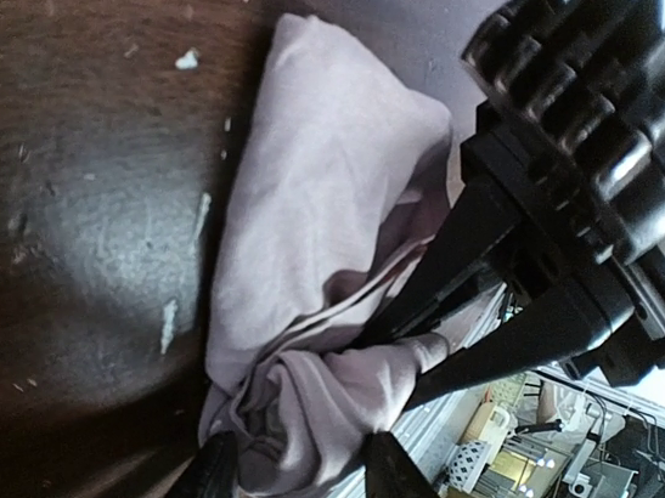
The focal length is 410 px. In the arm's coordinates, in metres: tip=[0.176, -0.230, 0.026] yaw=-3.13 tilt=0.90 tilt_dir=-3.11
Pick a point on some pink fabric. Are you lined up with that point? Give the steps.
Pink fabric: pixel (338, 204)
Going straight down, the gripper lands at: (303, 448)
Gap right in the picture: about 0.027 m
Gap up in the picture: about 0.055 m
Picture right, in the arm's axes = (cos(yaw), sin(yaw)) = (cos(-3.13), sin(-3.13)) = (-1.000, -0.012)
Picture up, in the arm's axes = (-sin(yaw), cos(yaw)) = (0.012, -1.000)
Move = gap right * picture right + gap up * picture up = 0.027 * (-1.000, -0.012) + 0.055 * (0.012, -1.000) = (-0.026, -0.055) m
Goal = tip + move = (0.176, -0.230) + (-0.026, -0.055) = (0.150, -0.285) m
Length of the move = sqrt((-0.026)^2 + (-0.055)^2) = 0.061 m
Lined up (within 0.02 m)? 0.061 >= 0.02, so no
